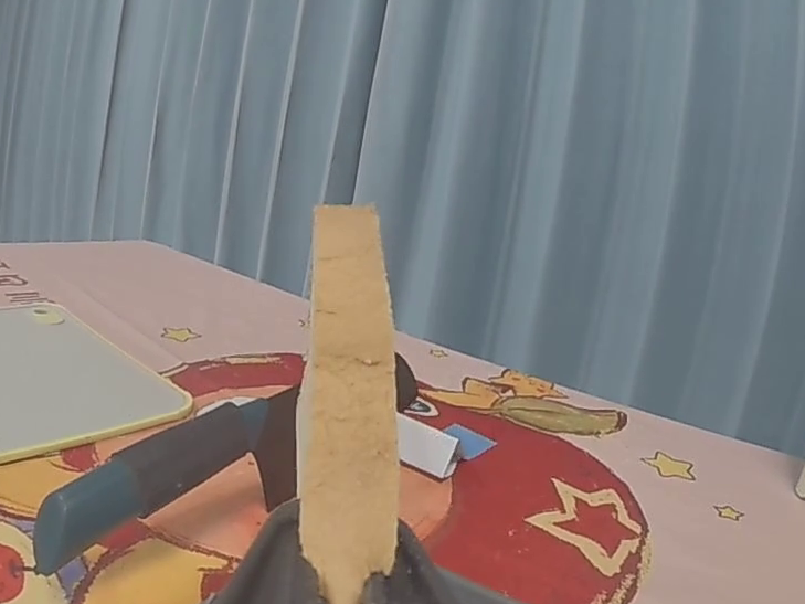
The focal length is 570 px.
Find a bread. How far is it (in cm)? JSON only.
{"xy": [351, 384], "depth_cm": 8.4}
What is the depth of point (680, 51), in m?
0.856
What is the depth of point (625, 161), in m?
0.916
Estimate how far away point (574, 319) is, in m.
0.970
